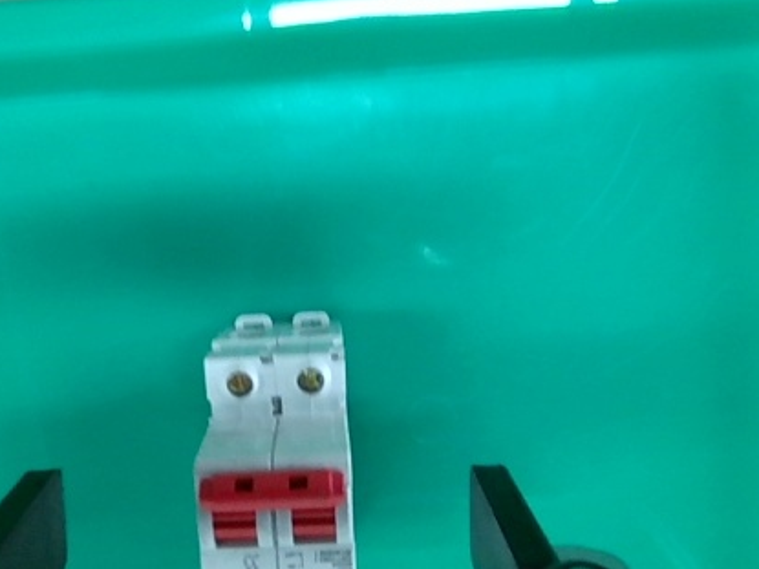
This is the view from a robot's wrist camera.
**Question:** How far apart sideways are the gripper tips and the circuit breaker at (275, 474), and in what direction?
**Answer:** right: 0.2 centimetres

